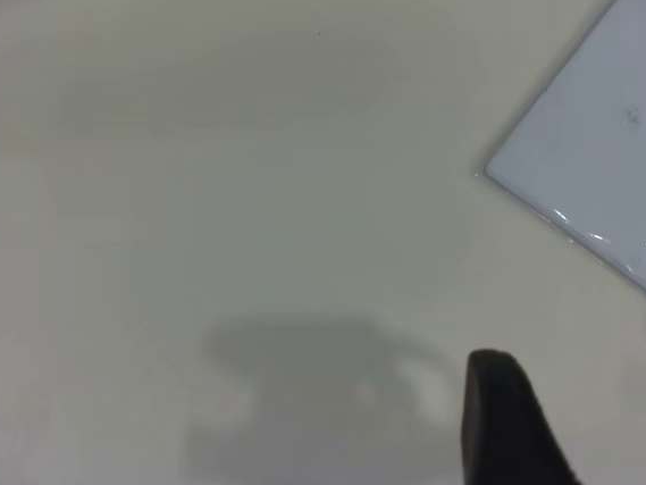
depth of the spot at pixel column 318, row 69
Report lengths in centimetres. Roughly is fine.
That's 43 centimetres.
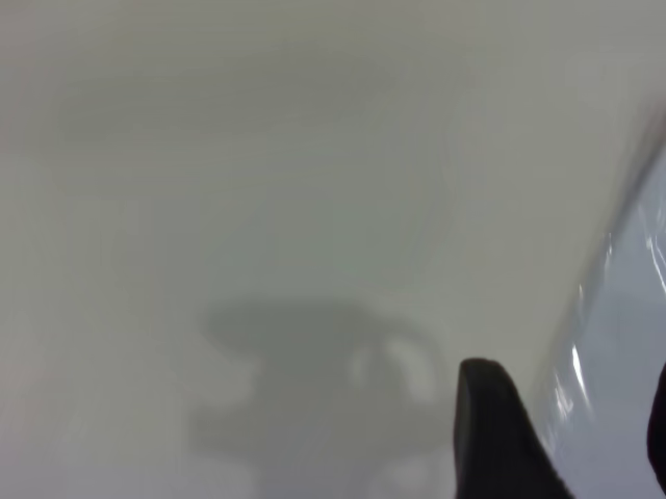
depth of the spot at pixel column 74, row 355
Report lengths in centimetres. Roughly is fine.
That's 38 centimetres.
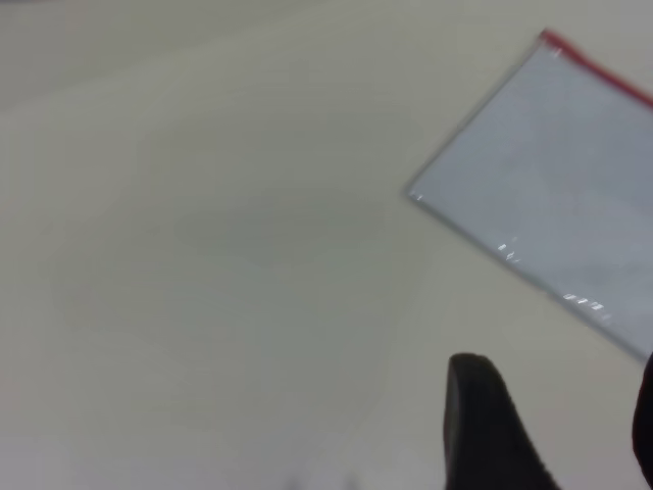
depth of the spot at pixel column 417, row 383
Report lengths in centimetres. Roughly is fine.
That's 48 centimetres.
